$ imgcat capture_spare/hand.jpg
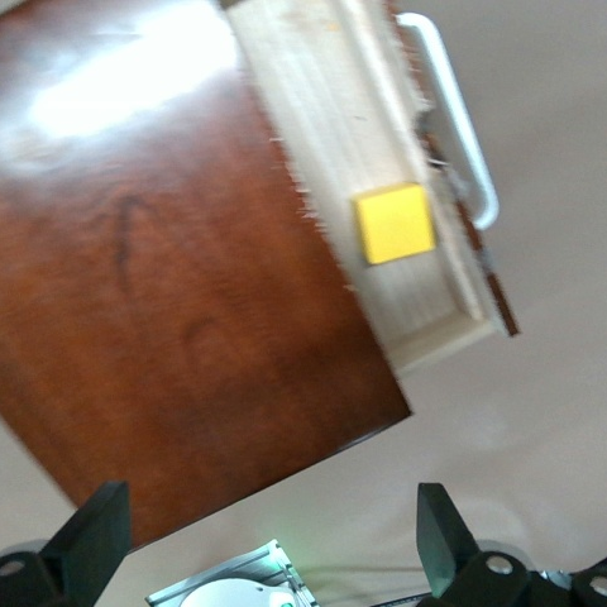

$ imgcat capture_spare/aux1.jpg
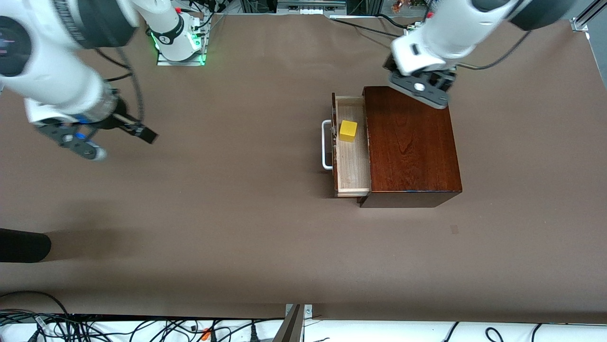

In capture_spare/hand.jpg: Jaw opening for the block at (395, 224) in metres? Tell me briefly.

The block at (395, 224): about 0.058 m.

